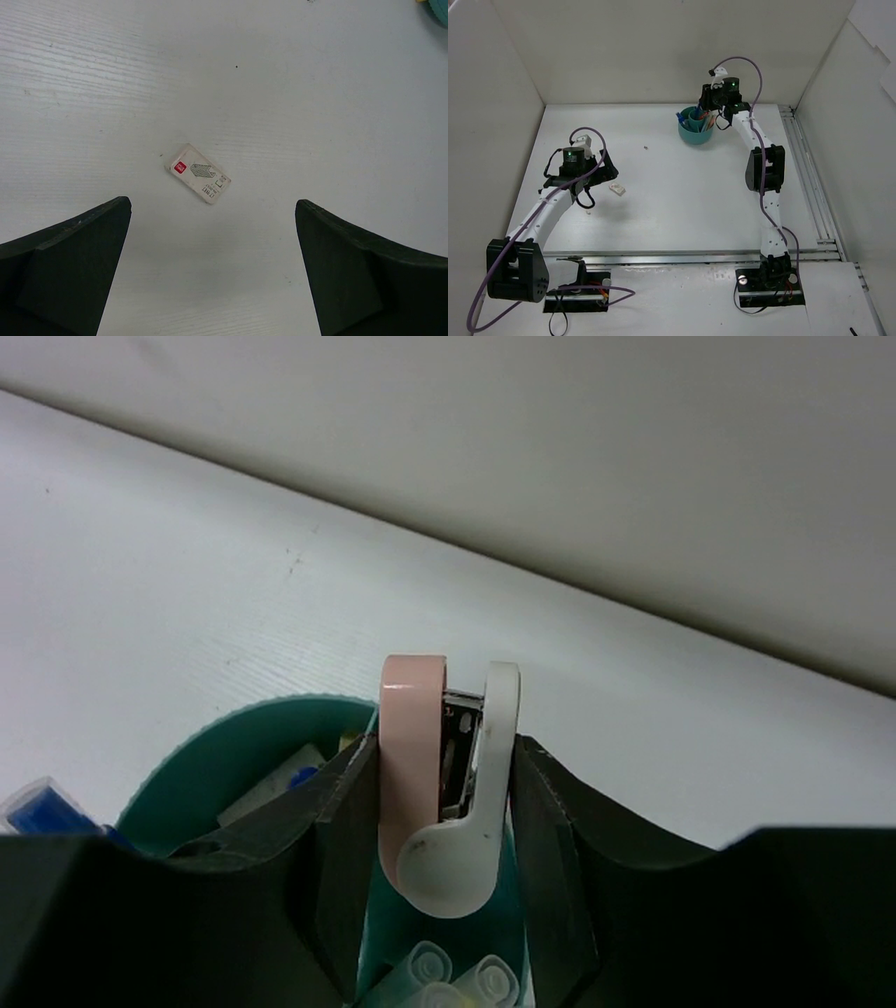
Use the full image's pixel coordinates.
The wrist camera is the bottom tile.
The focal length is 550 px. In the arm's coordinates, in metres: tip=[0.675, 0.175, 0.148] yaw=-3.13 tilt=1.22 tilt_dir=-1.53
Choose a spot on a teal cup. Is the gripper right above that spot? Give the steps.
Teal cup: pixel (231, 754)
Spot straight below the gripper: (443, 746)
Offset right in the image ≈ -0.091 m
Offset up in the image ≈ 0.013 m
Image right, in the arm's axes = (cos(yaw), sin(yaw)) = (cos(-3.13), sin(-3.13)) = (-1.000, -0.012)
Image up, in the arm's axes = (-sin(yaw), cos(yaw)) = (0.012, -1.000)
Move = offset right * image right + offset up * image up = -0.091 * (-1.000, -0.012) + 0.013 * (0.012, -1.000) = (0.091, -0.012) m
Goal = tip + move = (0.675, 0.175) + (0.091, -0.012) = (0.766, 0.163) m
Distance to move = sqrt(0.091^2 + (-0.012)^2) = 0.092 m
Lined up (within 0.02 m)? 0.092 >= 0.02, so no
